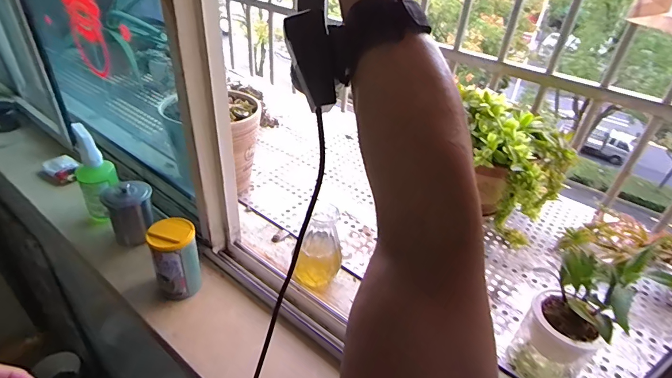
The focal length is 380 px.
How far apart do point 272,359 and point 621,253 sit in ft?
2.568

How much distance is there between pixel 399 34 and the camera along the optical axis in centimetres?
25.0

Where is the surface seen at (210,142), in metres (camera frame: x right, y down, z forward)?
(-0.189, -0.070, 0.580)

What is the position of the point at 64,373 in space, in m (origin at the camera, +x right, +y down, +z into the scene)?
(-1.156, 0.785, 1.640)

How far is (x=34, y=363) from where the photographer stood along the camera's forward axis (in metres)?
1.651

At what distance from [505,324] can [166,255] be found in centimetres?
57.3

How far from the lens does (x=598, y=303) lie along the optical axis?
0.515m

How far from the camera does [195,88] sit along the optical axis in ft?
1.733

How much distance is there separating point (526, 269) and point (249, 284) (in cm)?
57.3

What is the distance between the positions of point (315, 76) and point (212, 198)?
1.353 feet

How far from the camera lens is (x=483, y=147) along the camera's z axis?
30.21 inches

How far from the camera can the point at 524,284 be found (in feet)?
2.532

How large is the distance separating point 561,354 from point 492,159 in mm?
367

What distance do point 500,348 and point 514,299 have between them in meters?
0.128

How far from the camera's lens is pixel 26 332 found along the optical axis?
1.653m

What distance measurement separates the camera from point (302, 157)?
1.085 metres

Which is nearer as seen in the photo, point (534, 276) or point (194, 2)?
point (194, 2)

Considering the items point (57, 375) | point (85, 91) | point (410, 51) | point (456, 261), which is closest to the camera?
point (456, 261)

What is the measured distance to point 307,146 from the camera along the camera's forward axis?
1147mm

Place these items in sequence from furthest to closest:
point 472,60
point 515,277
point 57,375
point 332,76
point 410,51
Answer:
point 57,375 → point 472,60 → point 515,277 → point 332,76 → point 410,51

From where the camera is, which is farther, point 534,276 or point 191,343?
point 534,276

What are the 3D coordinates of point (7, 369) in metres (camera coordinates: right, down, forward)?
(-0.298, 0.163, 0.349)

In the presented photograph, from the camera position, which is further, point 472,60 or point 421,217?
point 472,60
